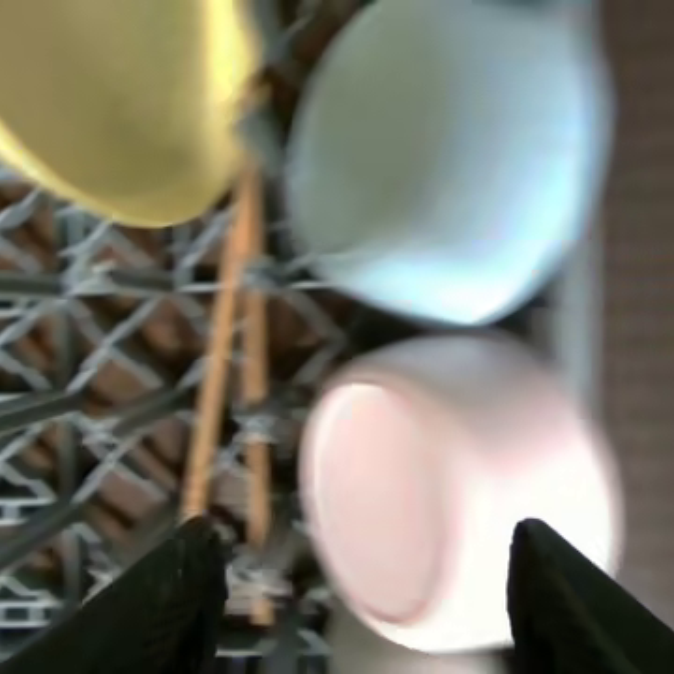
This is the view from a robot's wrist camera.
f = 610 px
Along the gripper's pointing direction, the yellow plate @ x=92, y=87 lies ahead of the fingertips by 13.6cm.
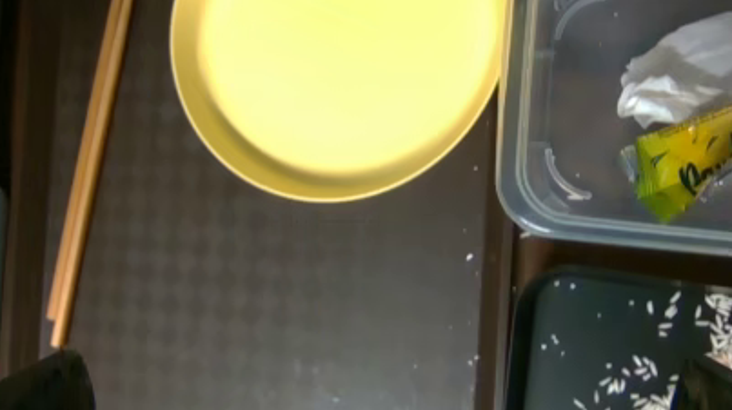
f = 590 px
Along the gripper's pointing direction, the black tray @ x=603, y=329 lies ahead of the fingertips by 16.1cm.
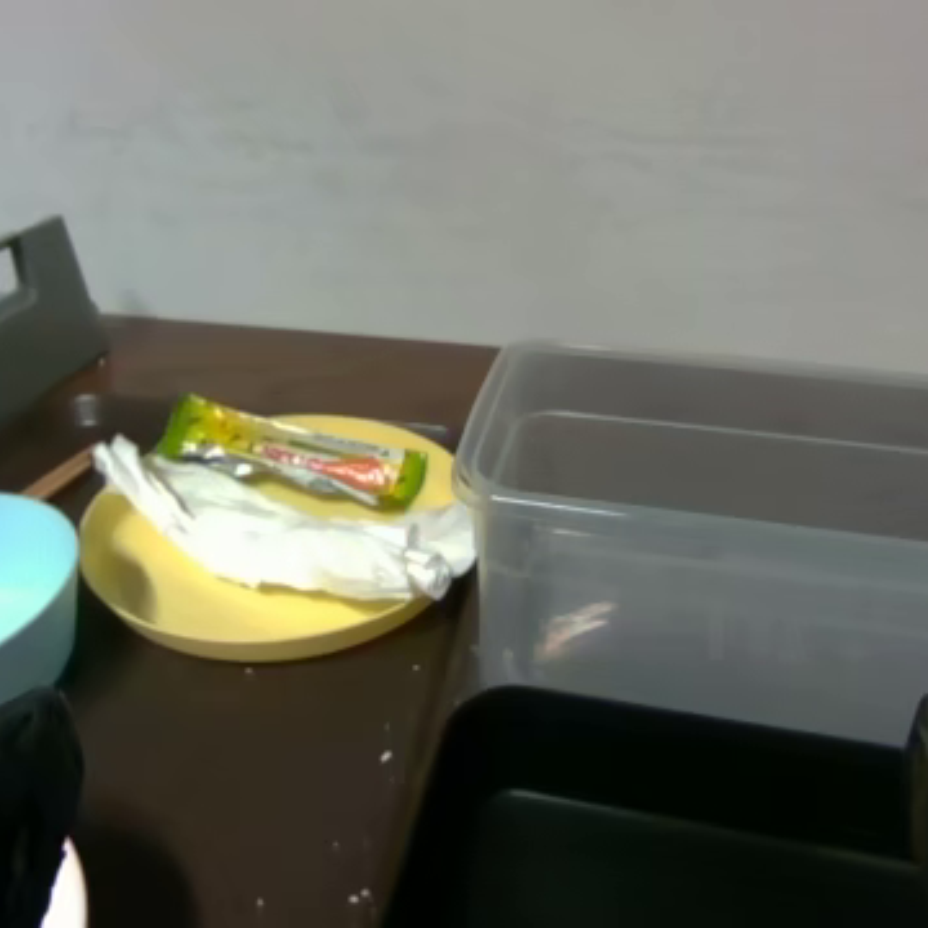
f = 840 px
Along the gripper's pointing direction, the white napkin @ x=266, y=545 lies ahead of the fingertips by 24.3cm.
